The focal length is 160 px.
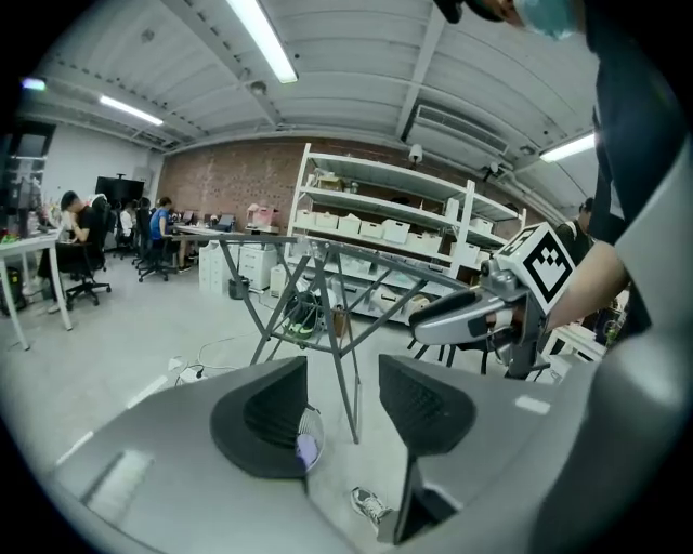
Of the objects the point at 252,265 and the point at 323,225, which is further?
the point at 252,265

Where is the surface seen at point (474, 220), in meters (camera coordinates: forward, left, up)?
(1.692, -1.641, 0.721)

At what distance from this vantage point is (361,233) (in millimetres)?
1755

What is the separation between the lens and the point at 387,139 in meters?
1.964

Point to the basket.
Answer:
(310,430)

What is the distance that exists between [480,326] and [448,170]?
3.007m

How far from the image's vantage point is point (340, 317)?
1532 mm

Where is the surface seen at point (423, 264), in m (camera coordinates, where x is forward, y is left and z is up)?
(1.710, -0.874, 0.137)

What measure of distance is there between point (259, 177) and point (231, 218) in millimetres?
828

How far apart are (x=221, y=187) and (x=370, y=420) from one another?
3.893 meters

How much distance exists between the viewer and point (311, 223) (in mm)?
1797

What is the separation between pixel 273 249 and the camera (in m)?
2.288

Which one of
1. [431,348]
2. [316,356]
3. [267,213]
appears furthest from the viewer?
[267,213]

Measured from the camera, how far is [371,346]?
1.523m

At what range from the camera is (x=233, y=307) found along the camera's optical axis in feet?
5.276

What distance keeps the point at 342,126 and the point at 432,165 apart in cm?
156.8

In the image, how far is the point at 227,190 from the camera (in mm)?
2414

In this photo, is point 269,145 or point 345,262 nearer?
point 345,262
